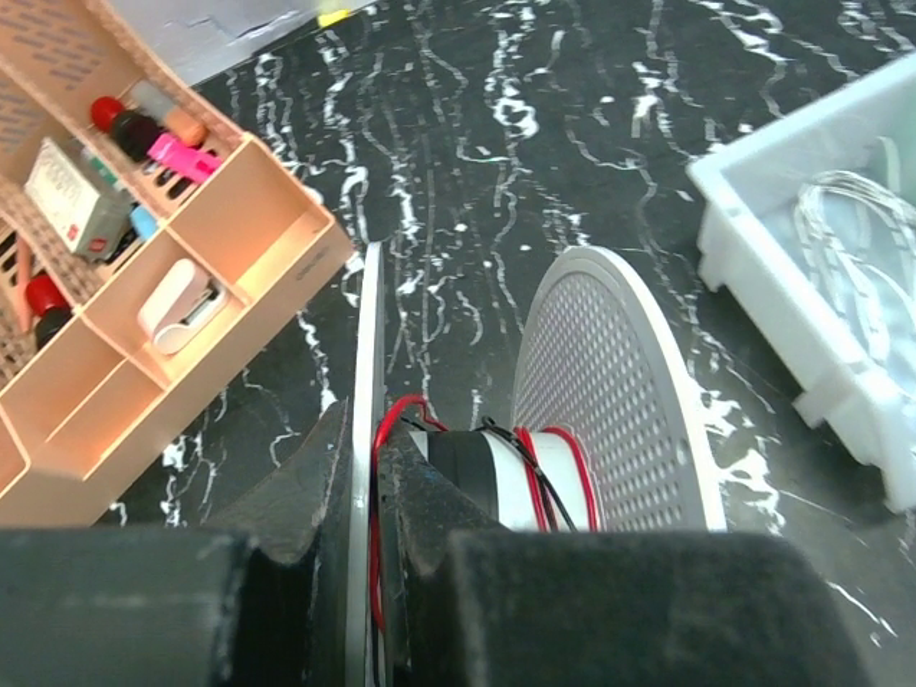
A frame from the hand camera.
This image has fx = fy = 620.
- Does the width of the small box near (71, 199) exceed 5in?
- Nope
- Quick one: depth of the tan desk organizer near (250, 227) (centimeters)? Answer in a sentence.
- Measured from the camera, the tan desk organizer near (250, 227) is 45.7cm away.
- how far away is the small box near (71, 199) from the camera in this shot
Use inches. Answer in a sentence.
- Relative to the camera, the small box near (71, 199) sits at a depth of 20.3in.
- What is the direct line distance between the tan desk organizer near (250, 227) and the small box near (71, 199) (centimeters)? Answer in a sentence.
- The segment joining the tan desk organizer near (250, 227) and the small box near (71, 199) has a length of 17.5cm.
